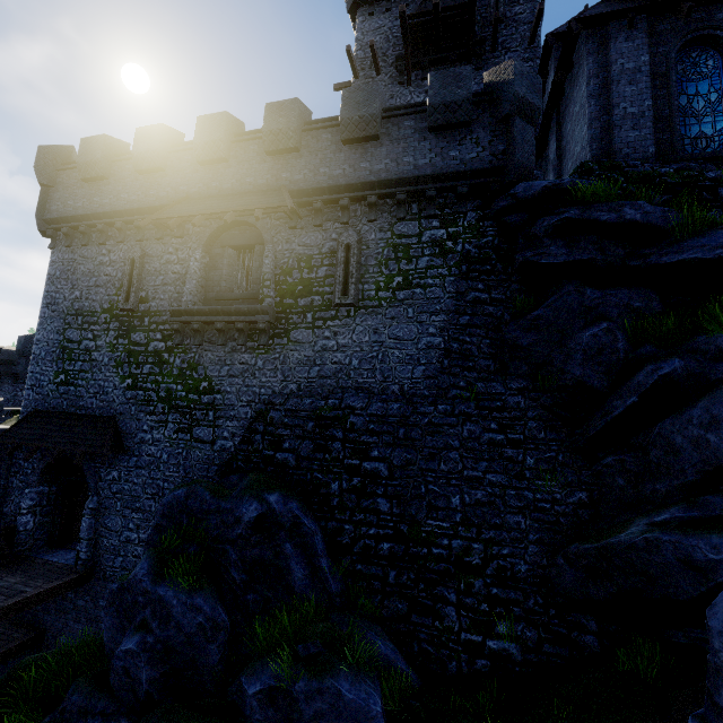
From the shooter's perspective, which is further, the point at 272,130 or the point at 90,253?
the point at 90,253

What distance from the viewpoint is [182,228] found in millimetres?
14602

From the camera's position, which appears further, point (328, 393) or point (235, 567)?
point (328, 393)

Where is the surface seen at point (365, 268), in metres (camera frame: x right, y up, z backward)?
(0.13, 3.18, -12.33)

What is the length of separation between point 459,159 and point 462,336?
5.75m

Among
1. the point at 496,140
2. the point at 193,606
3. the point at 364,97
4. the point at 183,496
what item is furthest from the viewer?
the point at 364,97

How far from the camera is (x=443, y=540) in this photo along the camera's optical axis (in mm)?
9594

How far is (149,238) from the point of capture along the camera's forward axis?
15.1 m

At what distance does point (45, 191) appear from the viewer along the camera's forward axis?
16.5 m

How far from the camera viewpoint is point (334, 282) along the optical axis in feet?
41.0

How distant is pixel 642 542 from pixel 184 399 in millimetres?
13703

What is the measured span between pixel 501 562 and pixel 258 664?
5.97 meters

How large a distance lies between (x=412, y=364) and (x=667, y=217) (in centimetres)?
729

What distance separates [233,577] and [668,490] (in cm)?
989

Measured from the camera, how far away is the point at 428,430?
10586 millimetres

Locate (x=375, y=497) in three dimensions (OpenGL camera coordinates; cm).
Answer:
(40, -389, -1033)

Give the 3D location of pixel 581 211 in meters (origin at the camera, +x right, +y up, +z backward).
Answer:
(5.56, 3.78, -9.14)

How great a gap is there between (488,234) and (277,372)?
327 inches

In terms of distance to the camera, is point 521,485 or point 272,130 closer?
point 521,485

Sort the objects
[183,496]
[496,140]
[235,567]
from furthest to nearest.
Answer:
1. [496,140]
2. [183,496]
3. [235,567]

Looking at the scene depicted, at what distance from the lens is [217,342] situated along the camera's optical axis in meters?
13.1

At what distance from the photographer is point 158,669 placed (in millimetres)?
7762

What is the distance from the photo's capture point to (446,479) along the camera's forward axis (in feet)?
33.2
